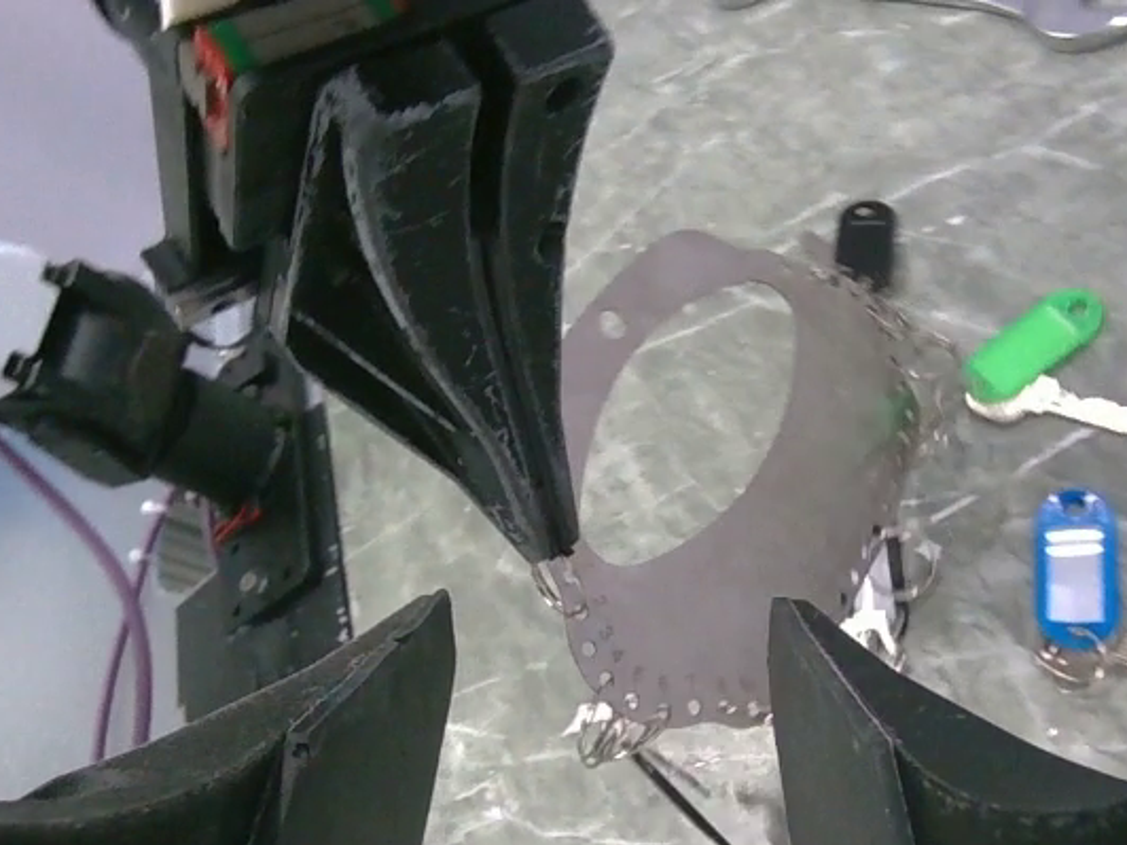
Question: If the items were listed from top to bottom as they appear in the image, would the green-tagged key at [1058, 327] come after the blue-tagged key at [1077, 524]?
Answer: no

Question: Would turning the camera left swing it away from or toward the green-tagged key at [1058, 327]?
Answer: away from

